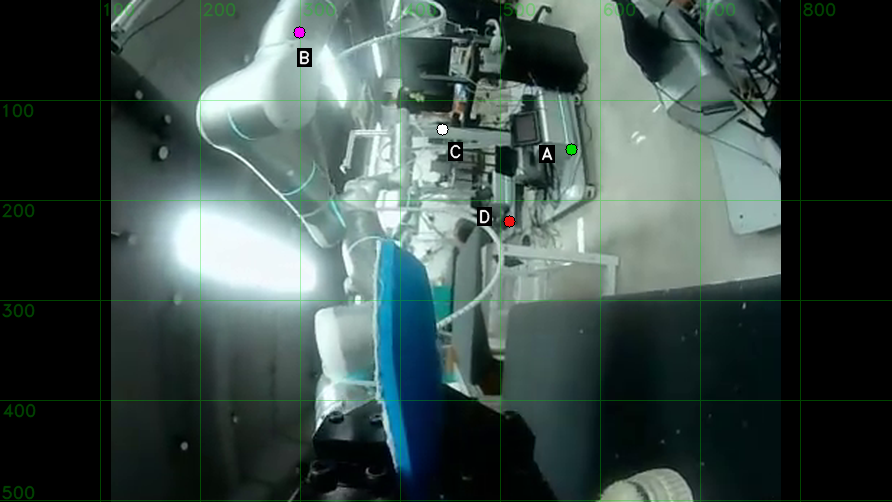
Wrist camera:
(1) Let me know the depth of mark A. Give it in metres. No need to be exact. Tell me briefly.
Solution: From where the picture was taken, mark A is about 1.6 m away.
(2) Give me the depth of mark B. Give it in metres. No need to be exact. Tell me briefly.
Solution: Measured from the camera, mark B is 0.3 m away.
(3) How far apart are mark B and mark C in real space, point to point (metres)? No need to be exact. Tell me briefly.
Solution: From mark B to mark C it is 1.6 m.
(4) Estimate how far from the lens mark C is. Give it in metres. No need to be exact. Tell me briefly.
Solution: Mark C has a depth from the camera of 1.8 m.
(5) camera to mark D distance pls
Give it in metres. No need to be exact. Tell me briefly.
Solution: The z-distance from the camera to mark D is 3.1 m.
